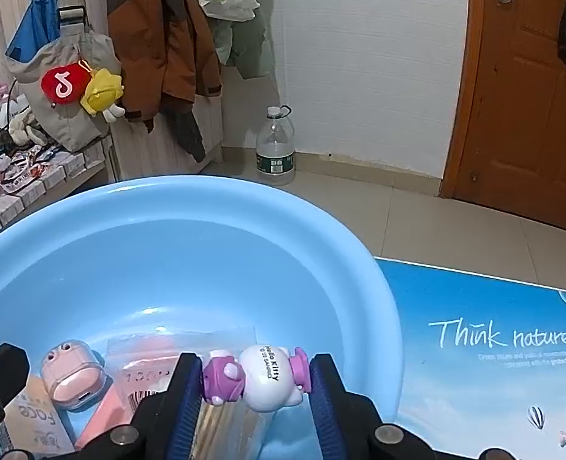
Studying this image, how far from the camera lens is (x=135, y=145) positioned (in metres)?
1.08

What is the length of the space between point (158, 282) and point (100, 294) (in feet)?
0.15

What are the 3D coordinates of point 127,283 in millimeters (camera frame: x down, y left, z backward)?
(38, 114, -257)

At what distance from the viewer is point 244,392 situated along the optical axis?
0.353 ft

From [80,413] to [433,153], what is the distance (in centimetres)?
154.2

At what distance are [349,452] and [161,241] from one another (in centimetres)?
21.6

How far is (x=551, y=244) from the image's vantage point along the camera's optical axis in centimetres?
129.0

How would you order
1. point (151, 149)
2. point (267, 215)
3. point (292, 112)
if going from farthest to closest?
1. point (292, 112)
2. point (151, 149)
3. point (267, 215)

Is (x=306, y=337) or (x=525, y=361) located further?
(x=525, y=361)

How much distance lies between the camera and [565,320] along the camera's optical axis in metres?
0.27

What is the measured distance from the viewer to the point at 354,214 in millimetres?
1421

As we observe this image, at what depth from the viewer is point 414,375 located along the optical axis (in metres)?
0.23

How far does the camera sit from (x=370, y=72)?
135.5 centimetres

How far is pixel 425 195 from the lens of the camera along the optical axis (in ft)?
5.05

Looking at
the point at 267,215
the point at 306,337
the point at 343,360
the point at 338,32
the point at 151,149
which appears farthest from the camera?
the point at 338,32

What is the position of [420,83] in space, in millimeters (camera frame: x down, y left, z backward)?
(-577, -540, -1313)

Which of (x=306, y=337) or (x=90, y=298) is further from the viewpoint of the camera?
(x=90, y=298)

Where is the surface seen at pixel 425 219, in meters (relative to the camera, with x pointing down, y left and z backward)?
(-0.047, -0.560, -1.403)

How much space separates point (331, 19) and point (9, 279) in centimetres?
142.0

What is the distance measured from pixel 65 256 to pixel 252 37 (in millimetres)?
1147

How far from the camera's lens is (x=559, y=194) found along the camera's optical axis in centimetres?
130.3

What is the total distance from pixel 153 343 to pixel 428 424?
0.17 m

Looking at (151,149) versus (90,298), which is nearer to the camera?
(90,298)
